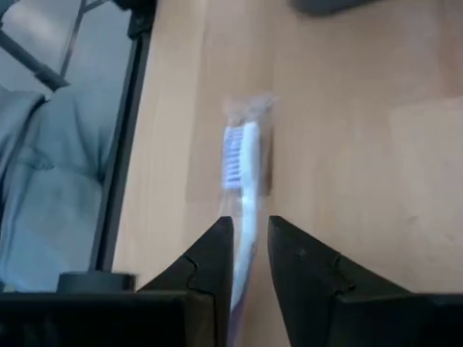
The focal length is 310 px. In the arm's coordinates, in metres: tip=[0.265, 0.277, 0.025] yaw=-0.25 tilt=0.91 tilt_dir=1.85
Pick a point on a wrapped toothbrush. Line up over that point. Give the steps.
Wrapped toothbrush: pixel (240, 193)
Where the gripper would land: (277, 238)
Gap right in the image ≈ -0.015 m
Gap up in the image ≈ 0.023 m
Image right, in the arm's axes = (cos(yaw), sin(yaw)) = (cos(-0.25), sin(-0.25)) = (0.969, -0.247)
Image up, in the arm's axes = (-sin(yaw), cos(yaw)) = (0.247, 0.969)
Move = gap right × image right + gap up × image up = -0.015 × (0.969, -0.247) + 0.023 × (0.247, 0.969) = (-0.009, 0.026) m
Target = tip + move = (0.265, 0.277) + (-0.009, 0.026) = (0.256, 0.303) m
Length of the move = √((-0.009)² + 0.026²) = 0.028 m
Already lined up (within 0.02 m)? 0.028 ≥ 0.02, so no
